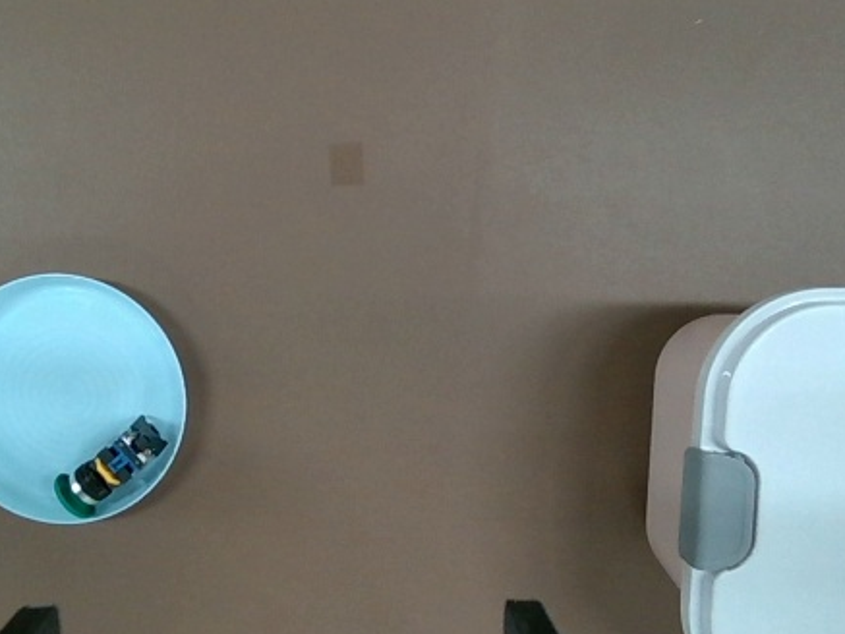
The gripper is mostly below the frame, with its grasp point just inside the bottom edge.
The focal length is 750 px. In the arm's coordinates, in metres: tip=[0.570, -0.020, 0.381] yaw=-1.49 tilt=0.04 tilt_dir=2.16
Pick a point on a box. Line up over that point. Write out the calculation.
Box: at (842, 499)
Spot straight below the gripper: (342, 359)
Offset right in the picture ≈ 0.273 m
Offset up in the picture ≈ -0.058 m
Picture right, in the arm's axes = (cos(yaw), sin(yaw)) = (cos(-1.49), sin(-1.49)) = (0.081, -0.997)
Picture up, in the arm's axes = (-sin(yaw), cos(yaw)) = (0.997, 0.081)
Move = offset right · picture right + offset up · picture up = 0.273 · (0.081, -0.997) + (-0.058) · (0.997, 0.081) = (-0.036, -0.277) m
Goal = tip + move = (0.570, -0.020) + (-0.036, -0.277) = (0.534, -0.297) m
Distance to move = √((-0.036)² + (-0.277)²) = 0.279 m
Lined up to begin with (within 0.02 m)? 0.279 ≥ 0.02, so no
